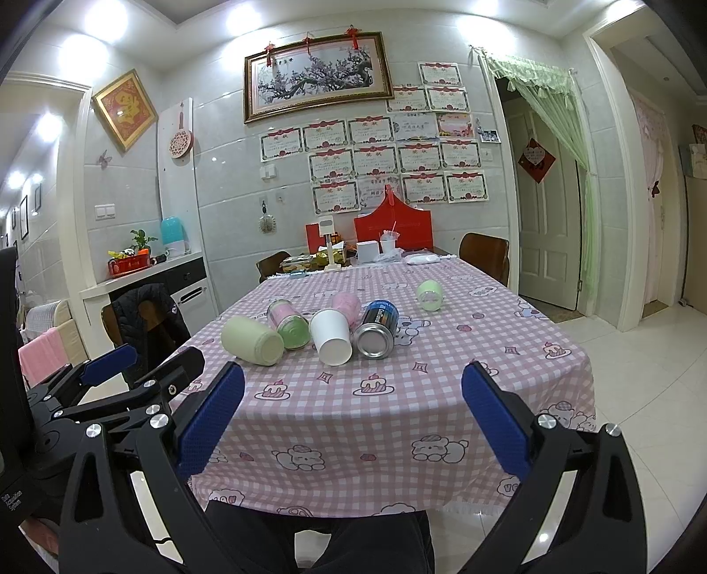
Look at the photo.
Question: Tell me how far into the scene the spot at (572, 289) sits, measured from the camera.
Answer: That's 187.5 cm.

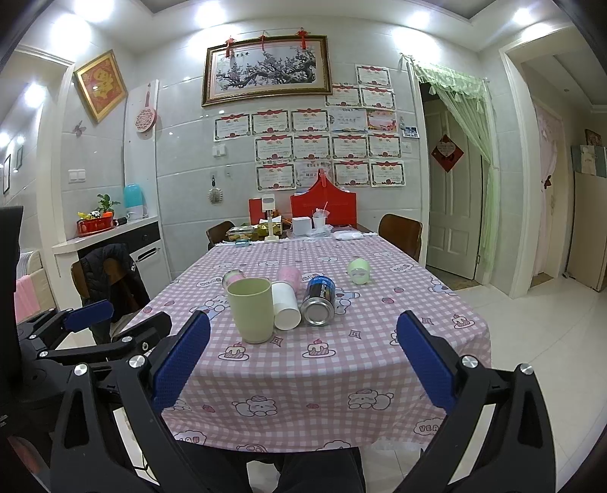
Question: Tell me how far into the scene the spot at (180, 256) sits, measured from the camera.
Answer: That's 173.4 cm.

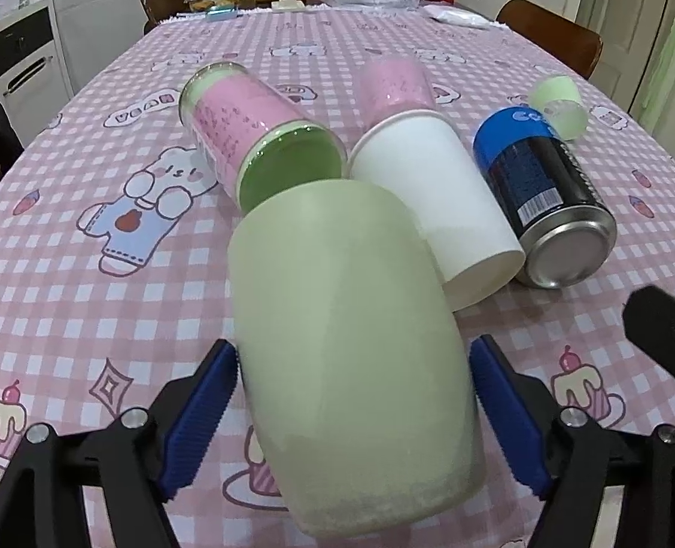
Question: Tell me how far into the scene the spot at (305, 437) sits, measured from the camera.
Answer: That's 9.1 cm.

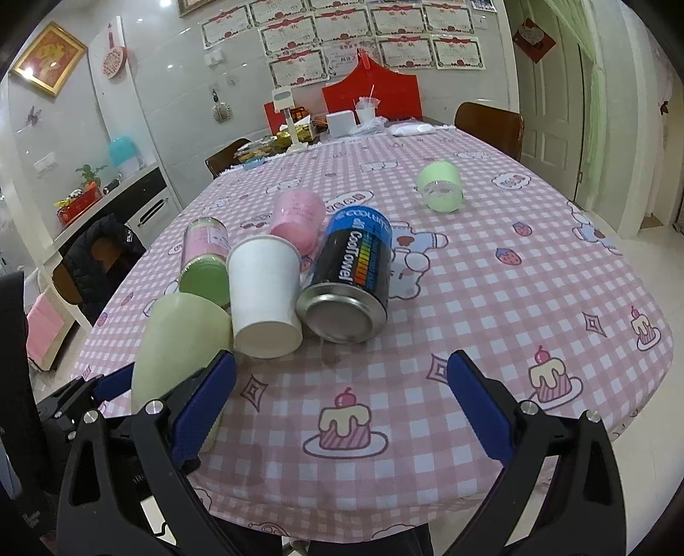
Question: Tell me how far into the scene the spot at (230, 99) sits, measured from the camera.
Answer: That's 107.0 cm.

